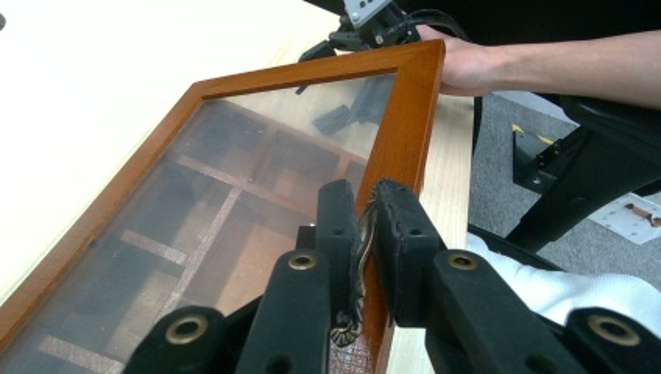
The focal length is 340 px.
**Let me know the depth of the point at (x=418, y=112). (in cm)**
17.3 cm

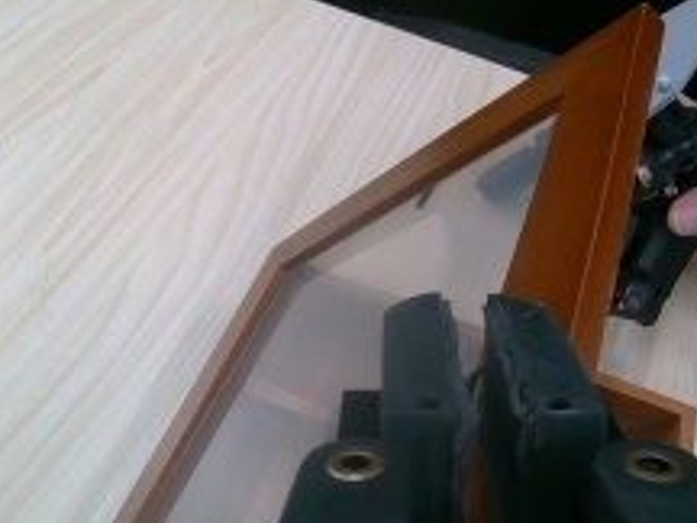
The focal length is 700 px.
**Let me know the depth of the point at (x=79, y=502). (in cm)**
30.4 cm

